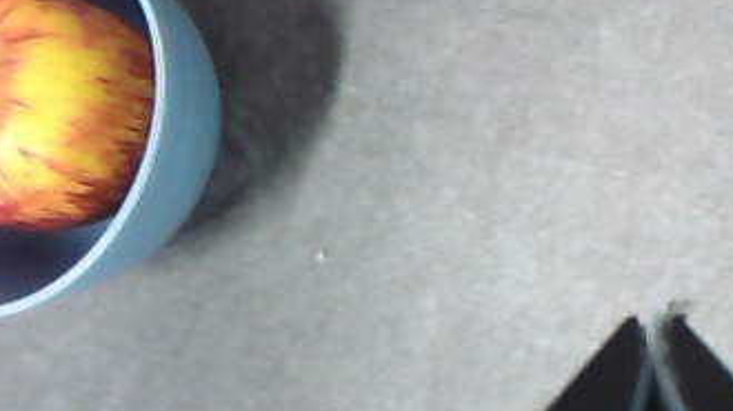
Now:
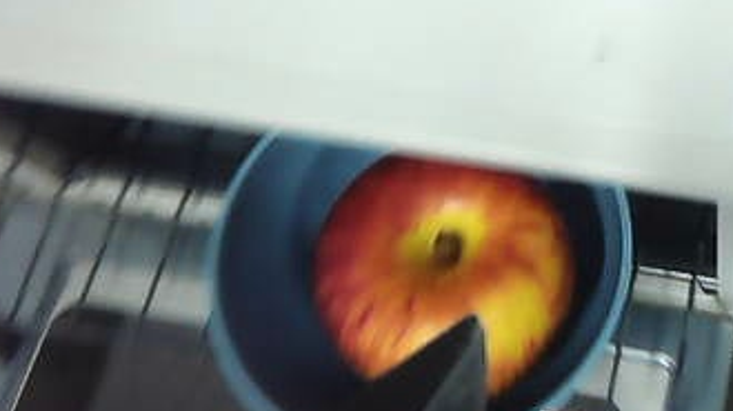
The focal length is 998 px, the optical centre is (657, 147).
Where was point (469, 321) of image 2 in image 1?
on the gripper
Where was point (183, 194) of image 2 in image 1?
out of view
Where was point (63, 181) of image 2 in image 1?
out of view
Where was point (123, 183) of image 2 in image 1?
out of view
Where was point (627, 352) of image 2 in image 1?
out of view
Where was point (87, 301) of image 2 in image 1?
out of view
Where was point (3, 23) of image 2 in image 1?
out of view
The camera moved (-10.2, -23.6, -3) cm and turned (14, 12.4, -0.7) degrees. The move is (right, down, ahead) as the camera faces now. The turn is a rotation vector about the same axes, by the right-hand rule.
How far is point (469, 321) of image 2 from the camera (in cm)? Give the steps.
In image 1: it moves with the camera, so can't triangulate
Estimated depth ≈ 12.7 cm
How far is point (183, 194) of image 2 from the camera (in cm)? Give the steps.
In image 1: out of view, so can't triangulate
Estimated depth ≈ 37.1 cm
